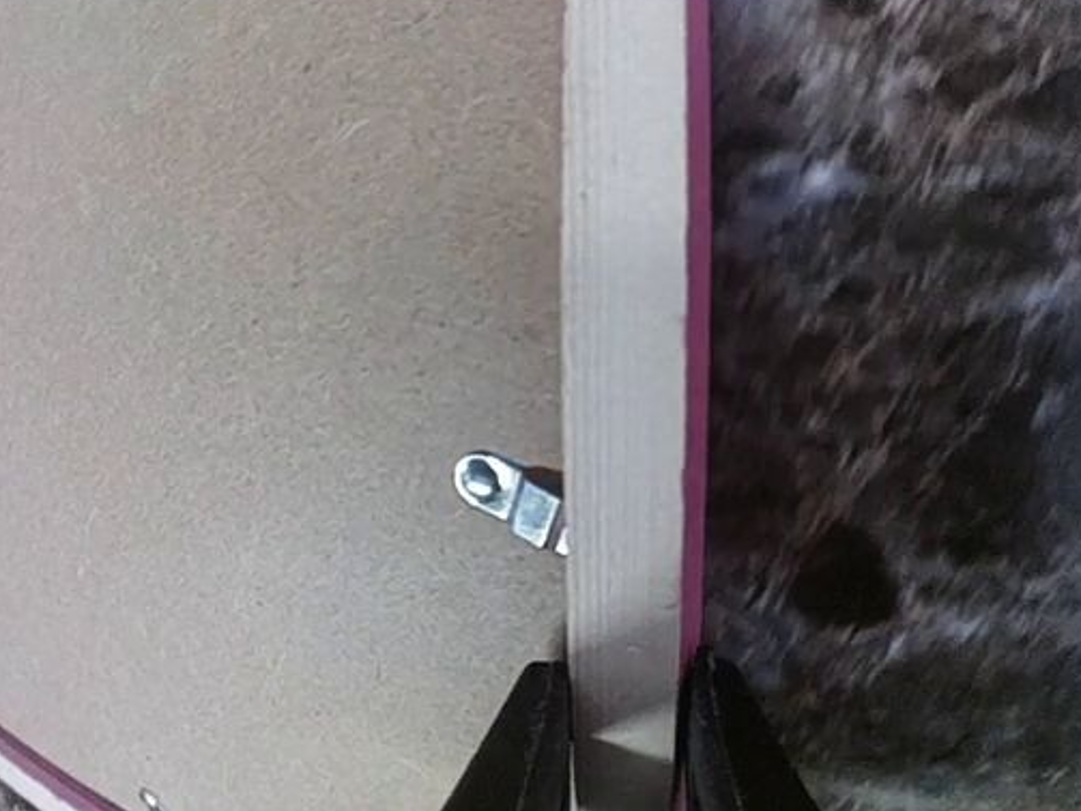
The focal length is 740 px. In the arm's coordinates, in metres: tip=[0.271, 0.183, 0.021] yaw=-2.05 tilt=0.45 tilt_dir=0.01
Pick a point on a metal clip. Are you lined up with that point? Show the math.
Metal clip: pixel (519, 495)
Spot straight below the gripper: (628, 689)
Gap right in the image ≈ -0.017 m
Gap up in the image ≈ 0.027 m
Image right, in the arm's axes = (cos(yaw), sin(yaw)) = (cos(-2.05), sin(-2.05)) = (-0.461, -0.887)
Image up, in the arm's axes = (-sin(yaw), cos(yaw)) = (0.887, -0.461)
Move = gap right × image right + gap up × image up = -0.017 × (-0.461, -0.887) + 0.027 × (0.887, -0.461) = (0.032, 0.003) m
New position = tip + move = (0.271, 0.183) + (0.032, 0.003) = (0.303, 0.186) m
Length of the move = √(0.032² + 0.003²) = 0.032 m
Lined up (within 0.02 m)? 0.032 ≥ 0.02, so no
